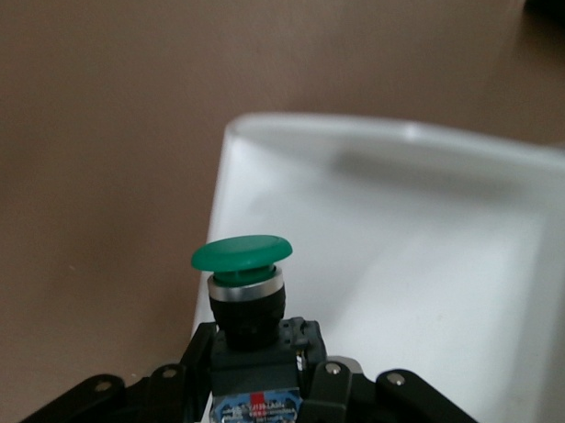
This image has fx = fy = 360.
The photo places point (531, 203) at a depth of 262 mm.
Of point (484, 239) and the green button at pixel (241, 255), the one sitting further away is point (484, 239).
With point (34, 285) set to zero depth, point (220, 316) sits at -125 mm.
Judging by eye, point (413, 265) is 261 mm from the camera.
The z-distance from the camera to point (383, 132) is 261 mm.
